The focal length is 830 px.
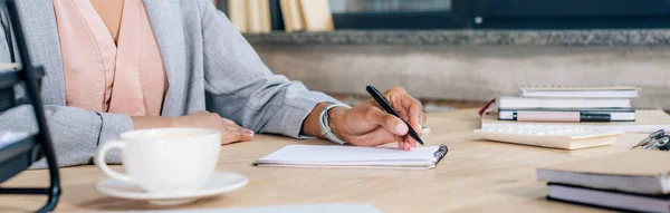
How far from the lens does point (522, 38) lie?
7.19 ft

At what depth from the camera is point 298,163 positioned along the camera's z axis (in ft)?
3.49

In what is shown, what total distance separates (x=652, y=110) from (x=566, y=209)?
1.00 metres

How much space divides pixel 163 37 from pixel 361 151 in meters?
0.54

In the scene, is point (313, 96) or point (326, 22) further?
point (326, 22)

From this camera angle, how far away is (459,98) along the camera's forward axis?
234 cm

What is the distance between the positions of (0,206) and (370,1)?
1.93 meters

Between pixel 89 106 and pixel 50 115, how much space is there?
27cm

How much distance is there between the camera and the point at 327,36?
2533mm

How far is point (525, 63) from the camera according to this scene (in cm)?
223

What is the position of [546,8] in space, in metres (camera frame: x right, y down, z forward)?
(0.59, -0.28, 2.31)

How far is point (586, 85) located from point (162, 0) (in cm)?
116

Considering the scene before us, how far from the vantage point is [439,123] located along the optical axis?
5.26ft

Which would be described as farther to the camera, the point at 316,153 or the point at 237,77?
the point at 237,77

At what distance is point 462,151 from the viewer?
47.4 inches

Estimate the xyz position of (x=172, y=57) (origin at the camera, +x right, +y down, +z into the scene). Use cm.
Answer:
(-30, -9, 153)

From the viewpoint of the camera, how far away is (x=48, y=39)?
1365 millimetres

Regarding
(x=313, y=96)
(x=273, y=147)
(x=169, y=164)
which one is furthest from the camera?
(x=313, y=96)

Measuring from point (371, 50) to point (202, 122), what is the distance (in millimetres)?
1156

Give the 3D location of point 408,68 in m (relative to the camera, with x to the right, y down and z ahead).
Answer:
(0.22, -0.11, 2.44)

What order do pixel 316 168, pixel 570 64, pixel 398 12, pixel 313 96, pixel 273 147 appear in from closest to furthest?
1. pixel 316 168
2. pixel 273 147
3. pixel 313 96
4. pixel 570 64
5. pixel 398 12

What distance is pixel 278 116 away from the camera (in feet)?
4.91

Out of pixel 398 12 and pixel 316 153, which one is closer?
pixel 316 153
